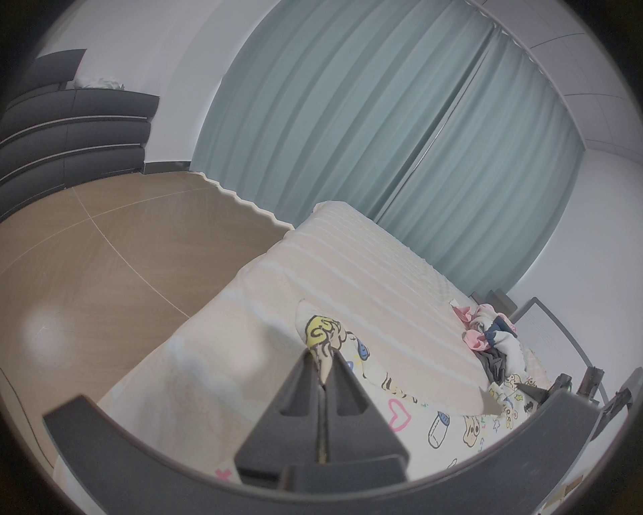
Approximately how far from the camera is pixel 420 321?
31.0cm

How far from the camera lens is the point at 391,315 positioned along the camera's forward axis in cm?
27.2

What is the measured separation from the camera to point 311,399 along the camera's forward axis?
5.4cm

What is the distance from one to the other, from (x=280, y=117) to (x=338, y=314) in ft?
4.546

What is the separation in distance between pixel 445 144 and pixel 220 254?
1.554 metres

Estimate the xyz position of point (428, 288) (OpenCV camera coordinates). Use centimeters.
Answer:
(37.4, 10.7, 54.2)

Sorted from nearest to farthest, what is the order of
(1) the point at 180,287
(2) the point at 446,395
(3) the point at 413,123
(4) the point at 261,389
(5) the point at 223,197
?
(4) the point at 261,389 → (2) the point at 446,395 → (1) the point at 180,287 → (3) the point at 413,123 → (5) the point at 223,197

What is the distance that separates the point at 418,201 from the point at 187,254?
4.672ft

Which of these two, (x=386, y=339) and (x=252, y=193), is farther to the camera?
(x=252, y=193)

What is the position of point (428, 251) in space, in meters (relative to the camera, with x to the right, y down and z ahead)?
(0.866, -0.052, 1.271)

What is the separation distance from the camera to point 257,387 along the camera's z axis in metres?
0.102

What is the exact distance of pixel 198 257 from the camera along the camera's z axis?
66.9 centimetres

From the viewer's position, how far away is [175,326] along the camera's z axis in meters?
0.418

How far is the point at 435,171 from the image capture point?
3.313ft

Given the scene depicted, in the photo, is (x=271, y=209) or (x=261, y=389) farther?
(x=271, y=209)

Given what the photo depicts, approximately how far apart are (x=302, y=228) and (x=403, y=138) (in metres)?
1.102

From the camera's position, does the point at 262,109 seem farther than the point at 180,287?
Yes

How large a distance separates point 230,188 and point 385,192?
1257mm

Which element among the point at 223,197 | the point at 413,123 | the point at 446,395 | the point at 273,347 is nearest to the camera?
the point at 273,347

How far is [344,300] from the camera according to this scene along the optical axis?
0.241 m

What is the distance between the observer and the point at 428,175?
1.033 meters

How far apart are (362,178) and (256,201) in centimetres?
86.8

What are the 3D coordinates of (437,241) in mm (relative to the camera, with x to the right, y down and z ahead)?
(921, -126, 1225)
